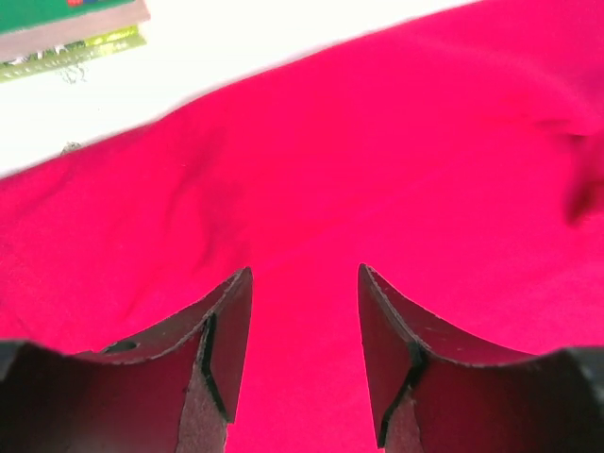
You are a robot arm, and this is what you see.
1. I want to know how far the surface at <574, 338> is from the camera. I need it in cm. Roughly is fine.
It's roughly 31 cm from the lens.
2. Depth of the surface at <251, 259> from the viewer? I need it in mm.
Estimated at 231 mm.
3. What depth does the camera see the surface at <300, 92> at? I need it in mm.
The camera is 217 mm from the surface at <300, 92>.
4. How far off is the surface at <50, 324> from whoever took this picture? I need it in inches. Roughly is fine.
I'd estimate 8 in.
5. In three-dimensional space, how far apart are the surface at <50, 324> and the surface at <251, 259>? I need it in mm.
Close to 122 mm.
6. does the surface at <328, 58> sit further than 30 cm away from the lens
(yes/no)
no
